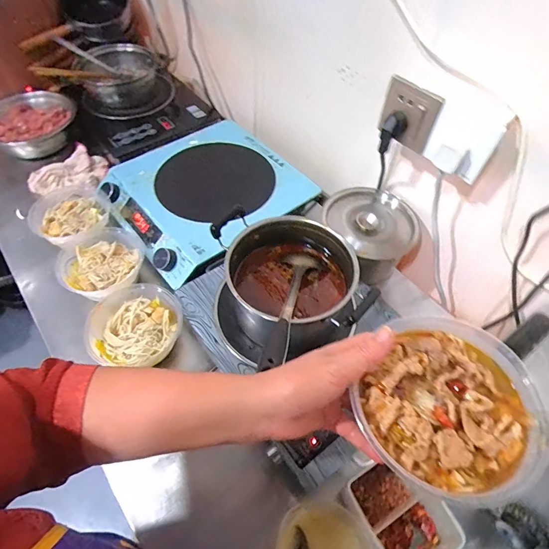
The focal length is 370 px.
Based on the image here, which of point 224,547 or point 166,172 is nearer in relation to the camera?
point 224,547

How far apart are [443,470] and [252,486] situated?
1.082 ft

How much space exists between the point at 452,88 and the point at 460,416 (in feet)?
1.40

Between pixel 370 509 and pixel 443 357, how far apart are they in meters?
0.29

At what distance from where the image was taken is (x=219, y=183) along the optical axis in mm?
806

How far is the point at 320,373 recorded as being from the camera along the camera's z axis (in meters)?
0.29

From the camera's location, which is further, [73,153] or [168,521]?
[73,153]

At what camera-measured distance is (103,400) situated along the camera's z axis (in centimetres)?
30.2

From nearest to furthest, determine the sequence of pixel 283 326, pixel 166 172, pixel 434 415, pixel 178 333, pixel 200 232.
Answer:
pixel 434 415, pixel 283 326, pixel 178 333, pixel 200 232, pixel 166 172

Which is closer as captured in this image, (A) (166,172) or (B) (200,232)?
(B) (200,232)

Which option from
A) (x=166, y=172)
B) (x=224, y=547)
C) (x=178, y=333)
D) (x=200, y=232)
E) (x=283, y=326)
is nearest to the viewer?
(x=283, y=326)

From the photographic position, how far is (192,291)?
2.045ft

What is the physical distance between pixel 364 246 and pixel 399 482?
37.8 centimetres

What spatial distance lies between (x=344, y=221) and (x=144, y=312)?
0.39 metres

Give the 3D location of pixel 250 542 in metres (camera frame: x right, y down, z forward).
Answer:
(-0.032, 0.357, 0.495)

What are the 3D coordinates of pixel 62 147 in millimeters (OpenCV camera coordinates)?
(-503, -300, 880)

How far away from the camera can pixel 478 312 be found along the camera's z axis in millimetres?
705

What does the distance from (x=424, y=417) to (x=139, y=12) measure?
3.495 ft

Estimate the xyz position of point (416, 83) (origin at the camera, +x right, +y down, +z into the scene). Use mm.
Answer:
(199, -266, 520)

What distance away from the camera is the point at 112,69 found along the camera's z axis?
904 millimetres

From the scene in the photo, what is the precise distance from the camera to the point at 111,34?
99.4 centimetres

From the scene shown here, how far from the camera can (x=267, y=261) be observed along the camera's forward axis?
0.58 meters

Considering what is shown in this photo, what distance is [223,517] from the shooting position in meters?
0.51
